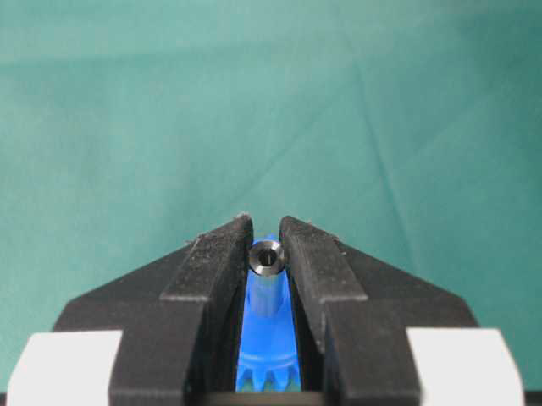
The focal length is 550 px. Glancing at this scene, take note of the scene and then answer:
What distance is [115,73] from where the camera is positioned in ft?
1.040

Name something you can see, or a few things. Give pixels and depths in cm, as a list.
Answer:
- shaft (267,256): 15.4 cm
- gear (268,356): 20.6 cm

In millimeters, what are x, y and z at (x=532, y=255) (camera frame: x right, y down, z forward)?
(133, 22, 276)

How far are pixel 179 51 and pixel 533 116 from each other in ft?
0.685

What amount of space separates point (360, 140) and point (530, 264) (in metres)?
0.107

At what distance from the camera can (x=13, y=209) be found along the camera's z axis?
27.6 centimetres

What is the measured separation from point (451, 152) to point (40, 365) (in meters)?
0.270

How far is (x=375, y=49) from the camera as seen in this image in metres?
0.332

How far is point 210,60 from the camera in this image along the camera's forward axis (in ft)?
1.062

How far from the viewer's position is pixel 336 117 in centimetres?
30.9

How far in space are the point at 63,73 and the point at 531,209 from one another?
26.8 cm

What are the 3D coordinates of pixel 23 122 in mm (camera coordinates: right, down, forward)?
(-133, -48, 299)

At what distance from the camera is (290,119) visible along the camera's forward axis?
0.307 m

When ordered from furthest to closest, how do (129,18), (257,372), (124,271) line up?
(129,18) > (124,271) > (257,372)

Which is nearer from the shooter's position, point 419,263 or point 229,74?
point 419,263

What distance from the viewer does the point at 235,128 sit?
30.3 centimetres

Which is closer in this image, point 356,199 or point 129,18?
point 356,199

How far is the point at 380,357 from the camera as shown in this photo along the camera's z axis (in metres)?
0.072
